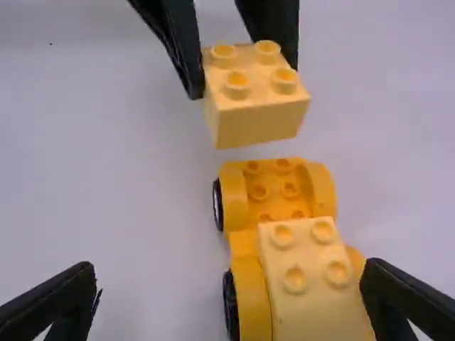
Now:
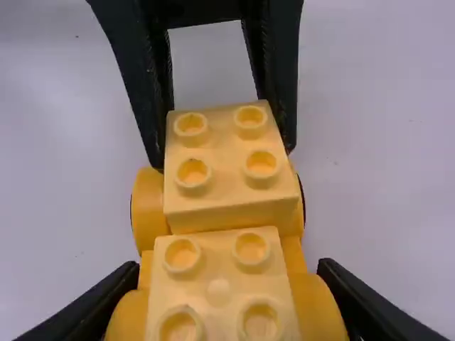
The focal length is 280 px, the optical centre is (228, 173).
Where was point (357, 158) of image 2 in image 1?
[326, 137]
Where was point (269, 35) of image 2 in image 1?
moved
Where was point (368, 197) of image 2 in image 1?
[339, 164]
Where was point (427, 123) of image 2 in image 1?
[364, 108]
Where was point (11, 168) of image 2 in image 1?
[50, 180]
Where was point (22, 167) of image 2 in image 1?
[60, 177]
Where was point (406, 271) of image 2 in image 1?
[370, 206]
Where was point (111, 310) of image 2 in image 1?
on the gripper
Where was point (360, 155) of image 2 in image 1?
[328, 136]
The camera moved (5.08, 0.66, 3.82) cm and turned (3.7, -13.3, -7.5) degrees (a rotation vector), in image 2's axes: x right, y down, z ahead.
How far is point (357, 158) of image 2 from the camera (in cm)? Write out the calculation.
Same point in image 1: (326, 137)
Lens distortion: small
Corrected for the turn = (326, 137) rotated by (-3.7, 13.3, 7.5) degrees = (409, 171)
Shift in x = 409 − 357 = 52 px
Pixels from centre = 409 − 228 = 181 px
Depth = (focal length × move right − pixels from centre × move ahead) ÷ shift = (280 × 5.08 − 181 × 3.82) ÷ 52 = (1422.4 − 691.42) ÷ 52 = 730.98 ÷ 52 = 14.1 cm
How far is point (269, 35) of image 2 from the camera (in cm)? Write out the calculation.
Same point in image 1: it moved, so can't triangulate
Depth ≈ 7.5 cm
